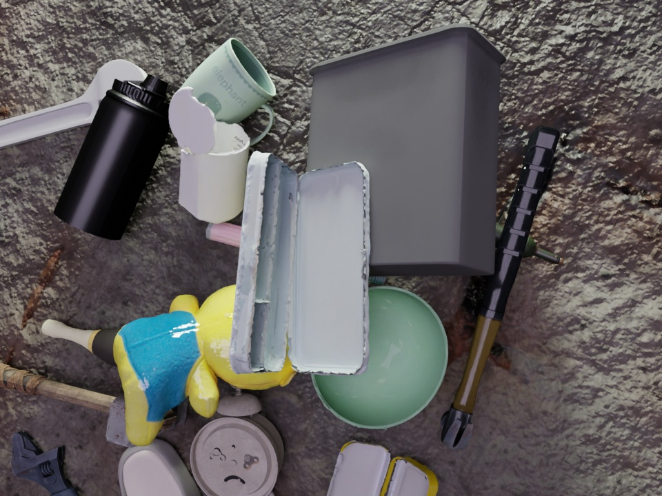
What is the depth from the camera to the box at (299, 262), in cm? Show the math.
Edge pixels: (261, 151), (256, 373)
True size across the line of sight ≈ 20.6 cm
Size in the image = √((261 − 256)² + (373 − 151)²) = 222 px
Focal length ≈ 630 px
Depth = focal length × true size ÷ size in the image = 630 × 20.6 ÷ 222 = 58.5 cm
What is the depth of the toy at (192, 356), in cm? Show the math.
Edge pixels: (126, 433), (291, 363)
True size across the line of sight ≈ 19.1 cm
Size in the image = √((291 − 126)² + (433 − 363)²) = 179 px
Depth = focal length × true size ÷ size in the image = 630 × 19.1 ÷ 179 = 67.2 cm
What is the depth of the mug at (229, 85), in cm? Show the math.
Edge pixels: (201, 63), (269, 130)
True size across the line of sight ≈ 11.5 cm
Size in the image = √((269 − 201)² + (130 − 63)²) = 95 px
Depth = focal length × true size ÷ size in the image = 630 × 11.5 ÷ 95 = 76.3 cm
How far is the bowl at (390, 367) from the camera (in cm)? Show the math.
Edge pixels: (423, 299), (343, 421)
True size across the line of sight ≈ 15.7 cm
Size in the image = √((423 − 343)² + (421 − 299)²) = 146 px
Depth = focal length × true size ÷ size in the image = 630 × 15.7 ÷ 146 = 67.7 cm
